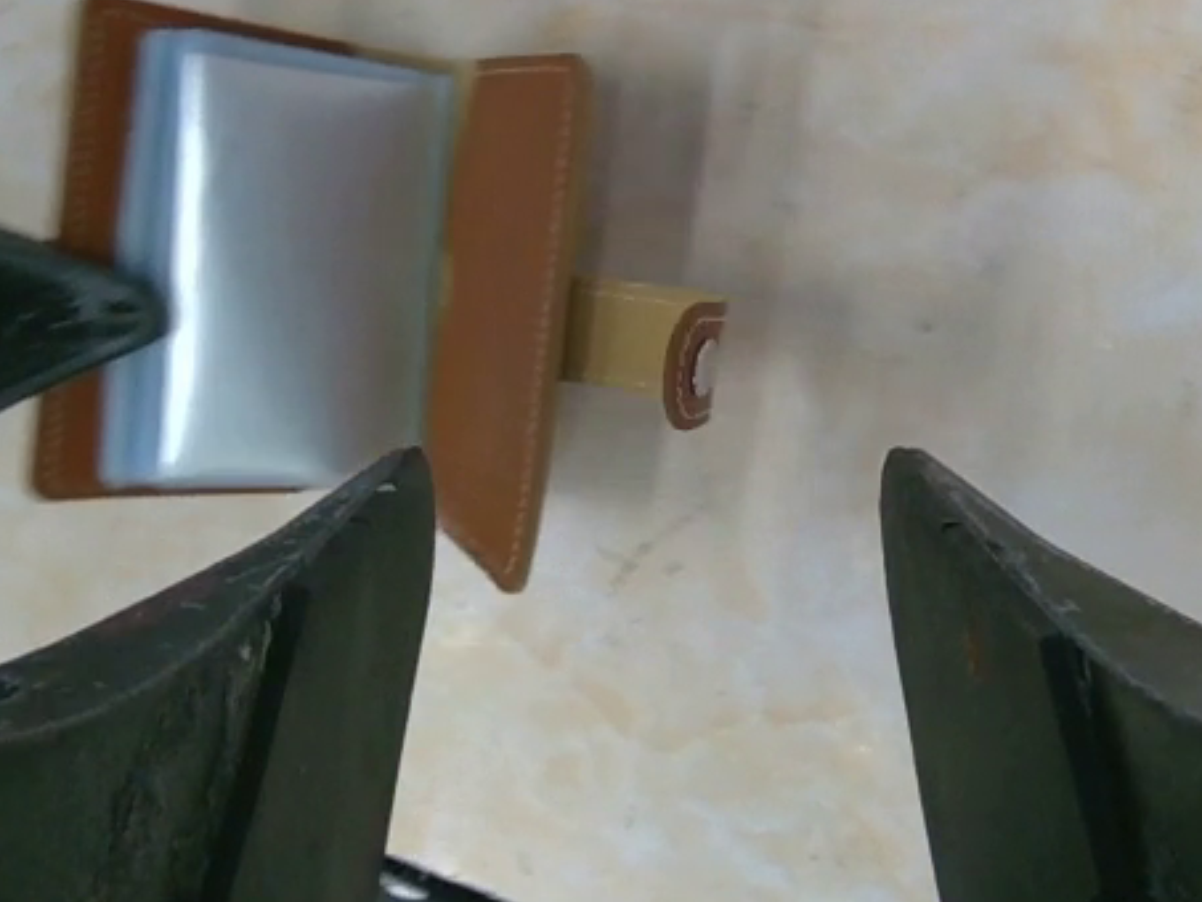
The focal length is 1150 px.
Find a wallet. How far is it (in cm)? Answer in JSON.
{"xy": [333, 184], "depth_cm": 24.8}
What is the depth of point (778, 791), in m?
0.255
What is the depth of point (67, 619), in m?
0.326
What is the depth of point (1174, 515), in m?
0.223
